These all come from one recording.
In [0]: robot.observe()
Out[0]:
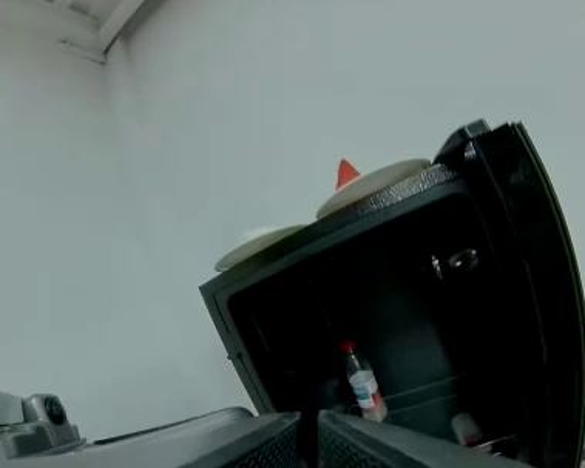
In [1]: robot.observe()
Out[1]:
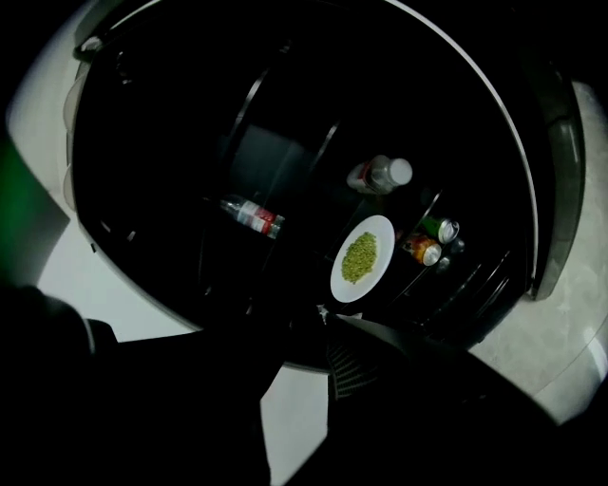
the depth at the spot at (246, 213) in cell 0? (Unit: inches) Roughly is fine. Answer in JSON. {"answer_in": 27}
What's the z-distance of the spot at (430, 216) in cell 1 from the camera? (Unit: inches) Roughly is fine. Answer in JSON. {"answer_in": 10}
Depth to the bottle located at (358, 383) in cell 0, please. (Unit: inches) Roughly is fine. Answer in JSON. {"answer_in": 18}
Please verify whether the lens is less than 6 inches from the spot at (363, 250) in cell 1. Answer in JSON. {"answer": false}
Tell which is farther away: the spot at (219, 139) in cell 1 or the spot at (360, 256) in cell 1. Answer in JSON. {"answer": "spot at (219, 139) in cell 1"}
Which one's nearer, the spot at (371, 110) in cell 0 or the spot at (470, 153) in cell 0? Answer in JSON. {"answer": "spot at (470, 153) in cell 0"}
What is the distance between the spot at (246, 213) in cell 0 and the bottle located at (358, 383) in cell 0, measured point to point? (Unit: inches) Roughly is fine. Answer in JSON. {"answer_in": 22}
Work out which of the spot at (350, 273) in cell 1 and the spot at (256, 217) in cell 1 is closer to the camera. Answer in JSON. {"answer": "spot at (350, 273) in cell 1"}
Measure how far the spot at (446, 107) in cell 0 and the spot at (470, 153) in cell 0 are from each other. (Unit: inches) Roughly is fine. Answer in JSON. {"answer_in": 18}
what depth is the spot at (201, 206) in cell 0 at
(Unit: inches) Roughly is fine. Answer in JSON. {"answer_in": 30}
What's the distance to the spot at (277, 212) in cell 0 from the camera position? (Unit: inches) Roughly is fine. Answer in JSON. {"answer_in": 26}
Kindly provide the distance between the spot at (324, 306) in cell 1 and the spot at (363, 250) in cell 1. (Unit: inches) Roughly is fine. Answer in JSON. {"answer_in": 5}
